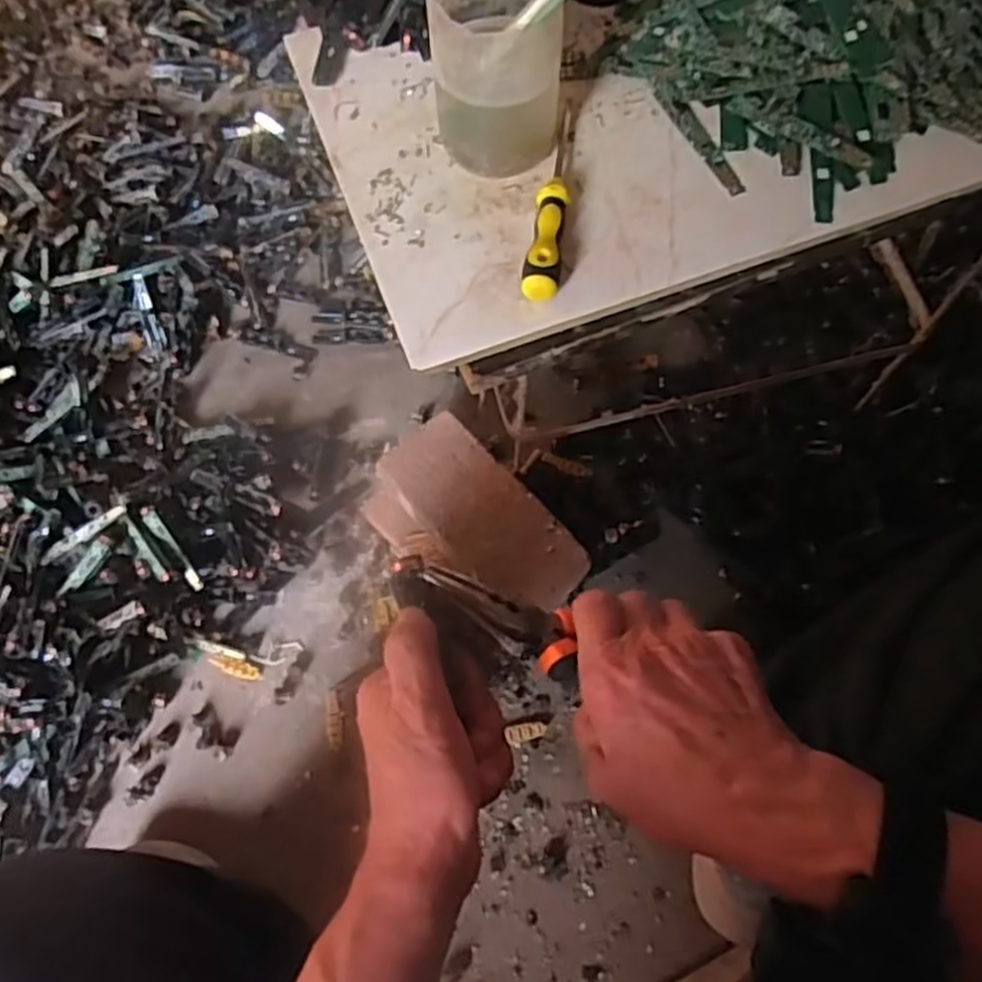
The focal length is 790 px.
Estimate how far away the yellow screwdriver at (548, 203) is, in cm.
46.8
